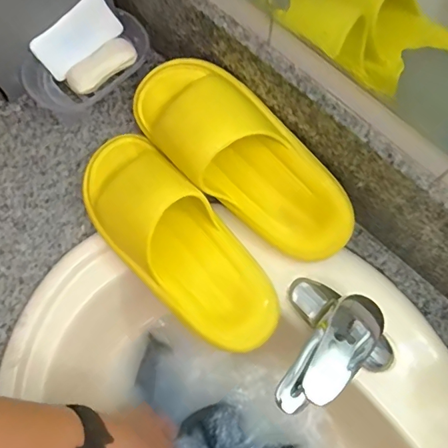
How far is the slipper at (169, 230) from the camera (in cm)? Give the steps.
Edges: (94, 153), (267, 339)
Real size across the view: about 26.0 cm
Apparent size = sqrt((267 - 94)^2 + (339 - 153)^2) = 254 px
Focal length: about 460 px
Depth = focal length * real size / apparent size = 460 * 26.0 / 254 = 47.1 cm
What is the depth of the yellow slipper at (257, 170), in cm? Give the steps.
Edges: (152, 69), (337, 252)
Real size across the view: about 27.6 cm
Apparent size = sqrt((337 - 152)^2 + (252 - 69)^2) = 260 px
Depth = focal length * real size / apparent size = 460 * 27.6 / 260 = 48.8 cm
